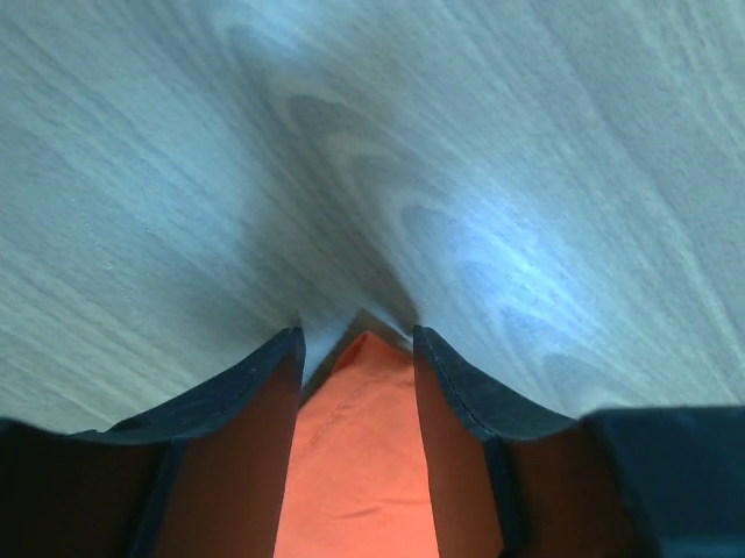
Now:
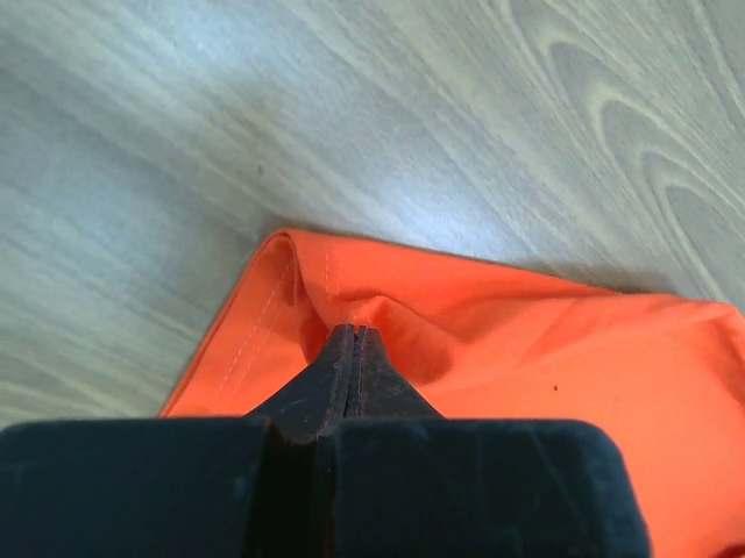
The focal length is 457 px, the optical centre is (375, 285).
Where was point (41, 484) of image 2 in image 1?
on the gripper
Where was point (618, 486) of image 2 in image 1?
on the gripper
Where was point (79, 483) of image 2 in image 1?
on the gripper
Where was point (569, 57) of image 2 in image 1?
[564, 366]
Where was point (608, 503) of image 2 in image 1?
on the gripper
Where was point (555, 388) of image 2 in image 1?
out of view
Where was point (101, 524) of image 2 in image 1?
on the gripper
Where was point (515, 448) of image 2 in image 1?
on the gripper
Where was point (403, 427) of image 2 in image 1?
on the gripper
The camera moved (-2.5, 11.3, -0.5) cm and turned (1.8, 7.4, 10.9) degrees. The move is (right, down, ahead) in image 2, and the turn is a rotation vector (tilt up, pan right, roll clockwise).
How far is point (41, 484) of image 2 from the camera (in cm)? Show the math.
Match in image 1: it moves with the camera, so can't triangulate
Estimated depth ≈ 3.2 cm
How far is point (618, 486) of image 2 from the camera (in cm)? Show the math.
Match in image 1: it moves with the camera, so can't triangulate
Estimated depth ≈ 3.1 cm
